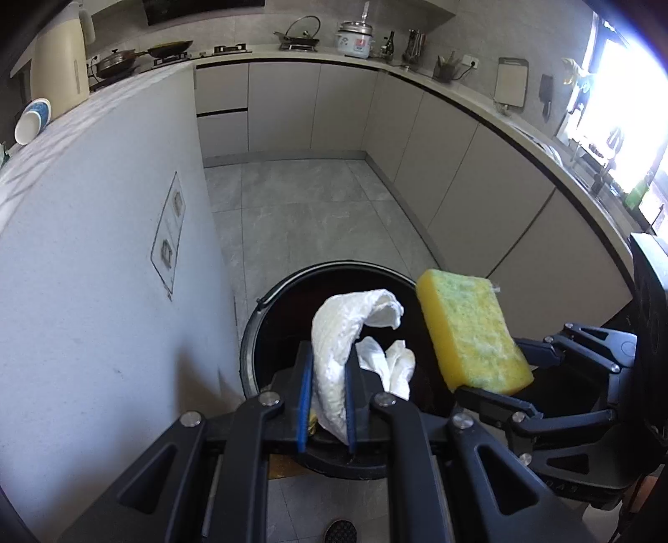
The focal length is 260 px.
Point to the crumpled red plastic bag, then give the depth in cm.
Not visible
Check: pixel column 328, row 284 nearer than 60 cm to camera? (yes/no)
Yes
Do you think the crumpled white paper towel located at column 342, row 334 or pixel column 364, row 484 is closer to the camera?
The crumpled white paper towel located at column 342, row 334
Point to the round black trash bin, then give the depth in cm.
column 267, row 301, 26.0 cm
